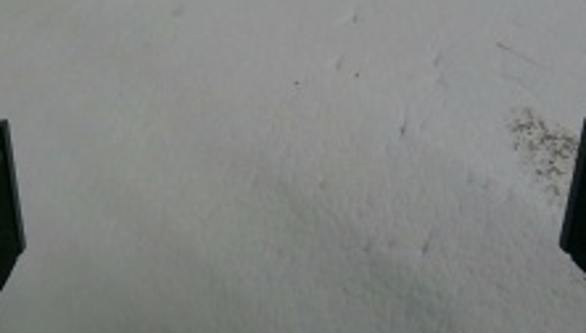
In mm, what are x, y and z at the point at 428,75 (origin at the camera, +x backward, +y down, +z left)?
(-168, -26, -38)

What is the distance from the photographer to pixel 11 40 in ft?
0.566

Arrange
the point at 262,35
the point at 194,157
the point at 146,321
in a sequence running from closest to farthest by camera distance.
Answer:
the point at 146,321 → the point at 194,157 → the point at 262,35

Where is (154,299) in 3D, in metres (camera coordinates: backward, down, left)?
(-0.135, 0.031, 0.033)

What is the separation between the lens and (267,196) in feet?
0.486

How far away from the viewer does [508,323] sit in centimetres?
13.5

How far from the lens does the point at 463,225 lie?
14.6 centimetres

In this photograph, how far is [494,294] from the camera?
13.8cm

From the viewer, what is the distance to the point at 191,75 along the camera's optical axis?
0.167m

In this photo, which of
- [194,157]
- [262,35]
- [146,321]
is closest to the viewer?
[146,321]

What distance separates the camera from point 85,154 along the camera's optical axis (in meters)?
0.153

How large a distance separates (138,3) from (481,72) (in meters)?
0.108

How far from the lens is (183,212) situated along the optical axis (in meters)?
0.145

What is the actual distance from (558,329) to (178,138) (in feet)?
0.330

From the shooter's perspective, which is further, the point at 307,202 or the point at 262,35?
the point at 262,35

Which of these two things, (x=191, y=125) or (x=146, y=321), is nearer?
(x=146, y=321)

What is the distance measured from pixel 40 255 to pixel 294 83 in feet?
0.271

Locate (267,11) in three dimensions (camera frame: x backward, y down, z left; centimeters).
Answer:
(-17.9, -4.9, 0.8)

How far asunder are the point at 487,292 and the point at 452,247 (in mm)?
12

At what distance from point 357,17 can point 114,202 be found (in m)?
0.092

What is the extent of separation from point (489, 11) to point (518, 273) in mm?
82

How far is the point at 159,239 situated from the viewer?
14.2 centimetres

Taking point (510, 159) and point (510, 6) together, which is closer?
point (510, 159)
